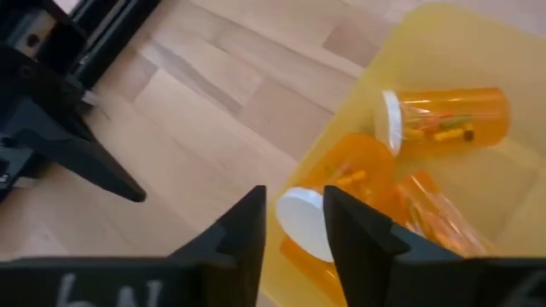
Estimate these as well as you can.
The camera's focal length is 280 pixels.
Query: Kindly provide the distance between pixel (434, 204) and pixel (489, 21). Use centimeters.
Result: 16.3 cm
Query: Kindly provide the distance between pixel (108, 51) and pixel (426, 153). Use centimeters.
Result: 33.6 cm
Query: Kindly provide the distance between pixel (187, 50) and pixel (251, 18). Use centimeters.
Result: 7.5 cm
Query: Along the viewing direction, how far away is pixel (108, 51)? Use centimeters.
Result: 30.6 cm
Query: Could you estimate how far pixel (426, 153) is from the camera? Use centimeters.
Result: 19.9 cm
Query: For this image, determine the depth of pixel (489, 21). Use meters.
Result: 0.214 m
